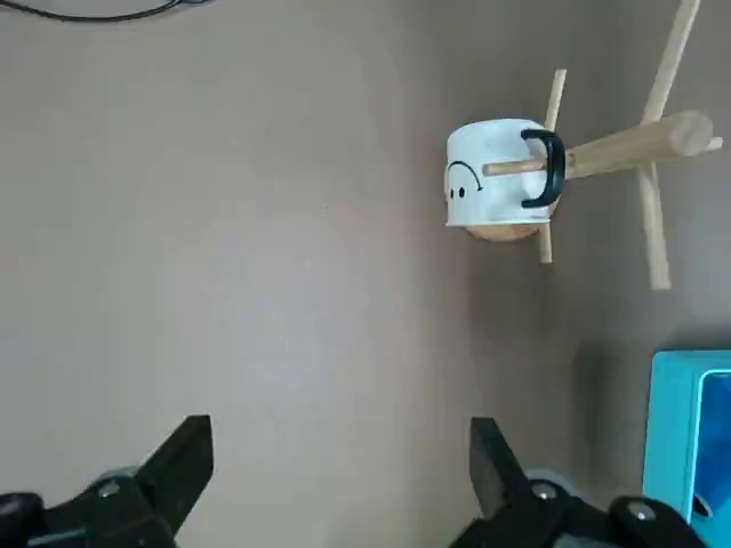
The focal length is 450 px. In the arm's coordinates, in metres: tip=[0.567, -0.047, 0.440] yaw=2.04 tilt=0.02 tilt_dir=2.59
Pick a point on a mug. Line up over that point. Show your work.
Mug: pixel (497, 190)
Spot straight below the gripper: (360, 280)
Error right in the image ~ 0.110 m
Error up in the image ~ 0.098 m
Image right, in the arm's axes = (cos(yaw), sin(yaw)) = (cos(2.04), sin(2.04)) = (-0.452, 0.892)
Image up, in the arm's axes = (-sin(yaw), cos(yaw)) = (-0.892, -0.452)
Move = error right * image right + error up * image up = 0.110 * (-0.452, 0.892) + 0.098 * (-0.892, -0.452) = (-0.137, 0.054) m
Goal = tip + move = (0.567, -0.047) + (-0.137, 0.054) = (0.430, 0.007) m
Length of the move = sqrt((-0.137)**2 + 0.054**2) = 0.147 m
Already lined up (within 0.02 m)? 0.147 >= 0.02, so no
